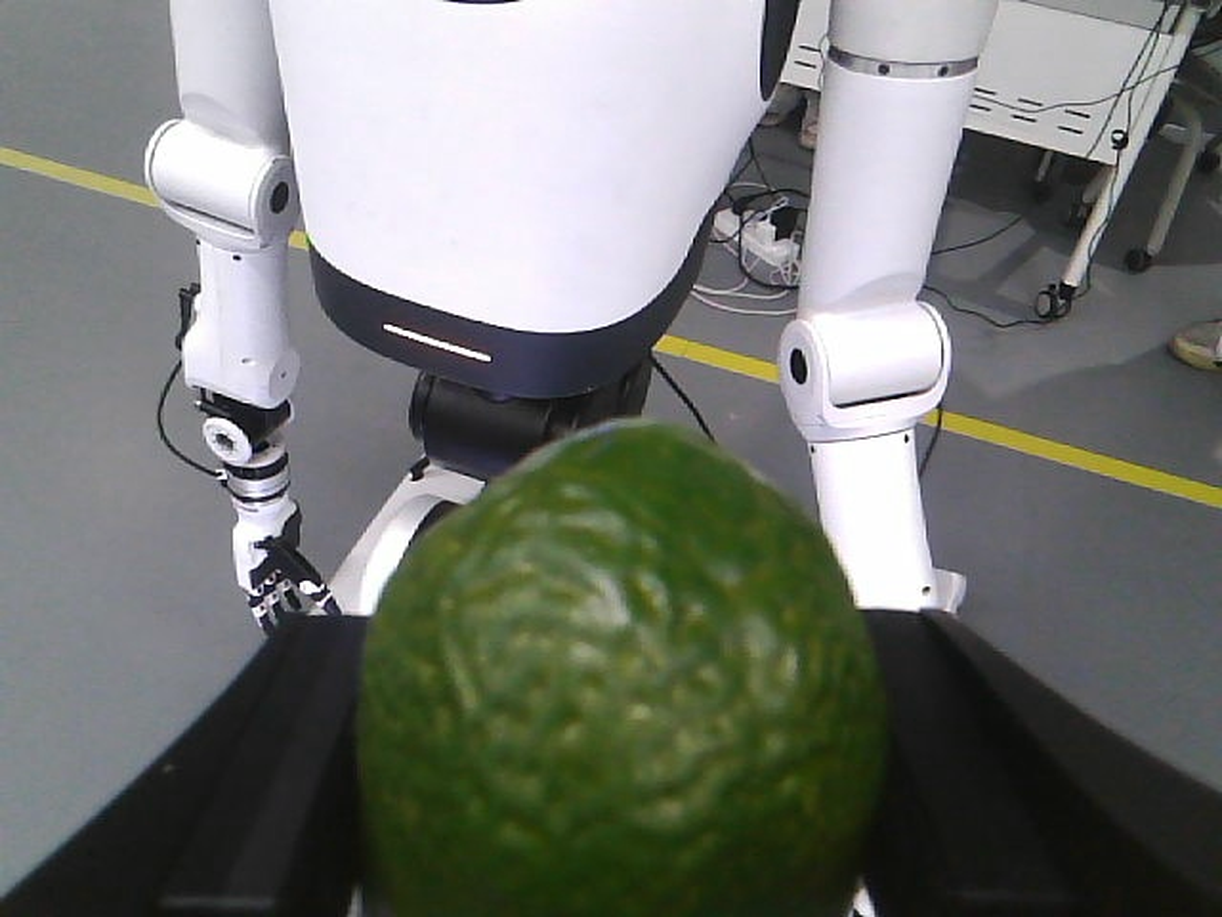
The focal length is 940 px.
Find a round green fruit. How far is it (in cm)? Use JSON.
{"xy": [621, 717], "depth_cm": 7.7}
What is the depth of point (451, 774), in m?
0.08
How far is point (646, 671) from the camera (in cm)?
7.8
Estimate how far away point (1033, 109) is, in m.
2.05
